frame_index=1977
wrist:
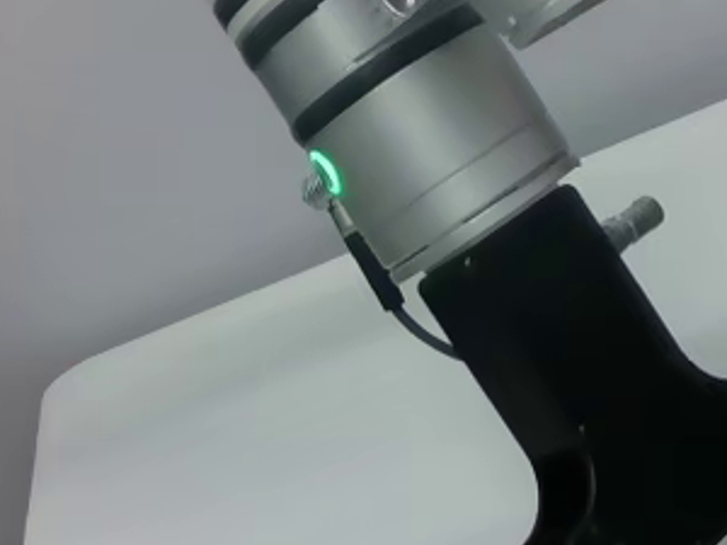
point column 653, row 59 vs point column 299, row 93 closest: point column 299, row 93
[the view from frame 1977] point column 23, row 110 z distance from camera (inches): 30.1
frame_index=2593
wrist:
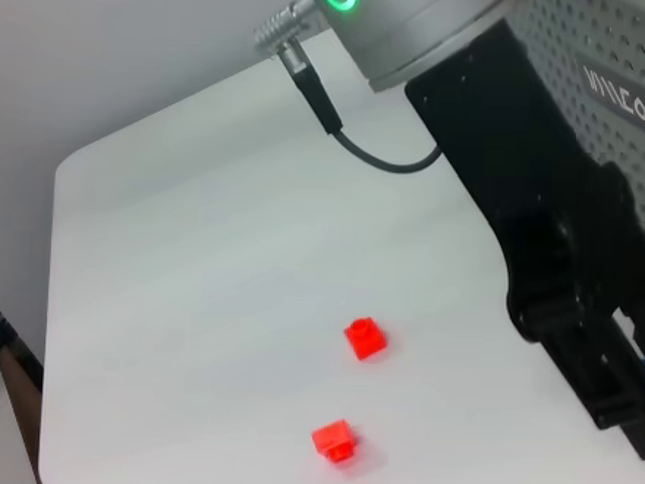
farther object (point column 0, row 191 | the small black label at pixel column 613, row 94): point column 0, row 191
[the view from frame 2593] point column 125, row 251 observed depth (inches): 24.7
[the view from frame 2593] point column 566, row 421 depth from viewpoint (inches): 14.7
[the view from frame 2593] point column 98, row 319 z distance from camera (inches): 22.4
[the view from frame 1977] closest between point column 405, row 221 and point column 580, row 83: point column 405, row 221
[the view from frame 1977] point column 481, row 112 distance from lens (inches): 13.4
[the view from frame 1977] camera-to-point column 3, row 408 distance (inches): 32.4
